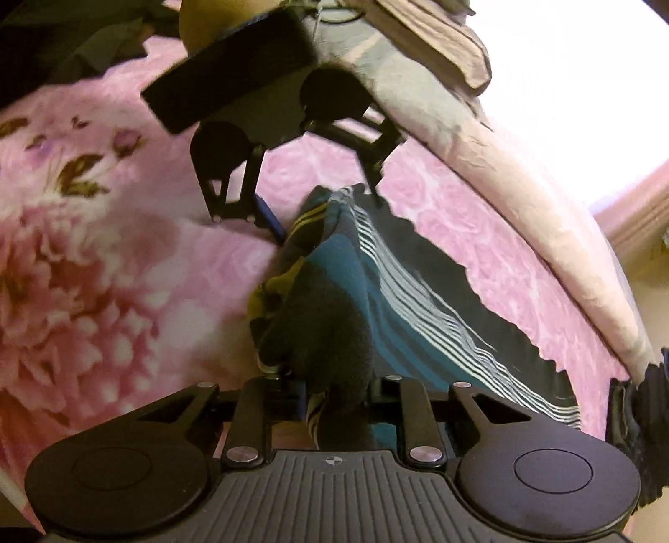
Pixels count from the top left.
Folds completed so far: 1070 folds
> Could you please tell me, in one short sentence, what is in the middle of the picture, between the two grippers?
It is a dark piece of fabric with blue, white and yellow stripes.
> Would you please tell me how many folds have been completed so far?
1070 folds
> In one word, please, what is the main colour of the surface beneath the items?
Pink
> Can you tell how far the pink floral bedspread at (105, 251) is from the camera? [inches]
The depth is 6.1 inches.
> For the log: distance between the pink floral bedspread at (105, 251) and the point at (248, 242)? [inches]
Roughly 3.9 inches.
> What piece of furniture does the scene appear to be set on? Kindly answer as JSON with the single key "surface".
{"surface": "bed"}
